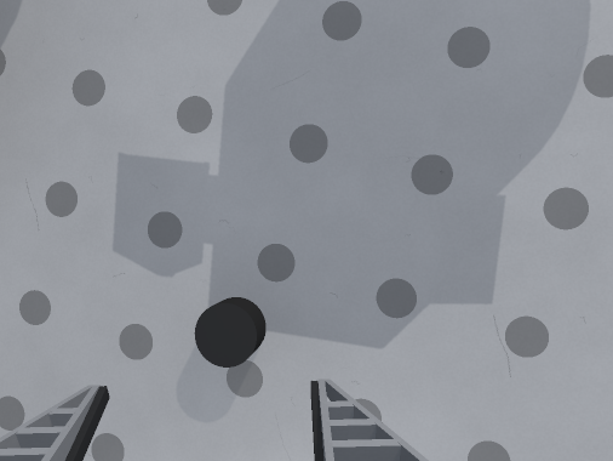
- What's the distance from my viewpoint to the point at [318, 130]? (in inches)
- 6.1 inches.
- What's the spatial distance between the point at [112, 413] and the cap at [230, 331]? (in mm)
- 57 millimeters.
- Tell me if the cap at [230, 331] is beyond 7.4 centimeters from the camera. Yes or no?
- Yes.
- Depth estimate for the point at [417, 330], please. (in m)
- 0.151 meters.
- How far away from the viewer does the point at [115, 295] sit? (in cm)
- 16.4 centimeters.
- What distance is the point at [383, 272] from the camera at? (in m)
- 0.152 meters.
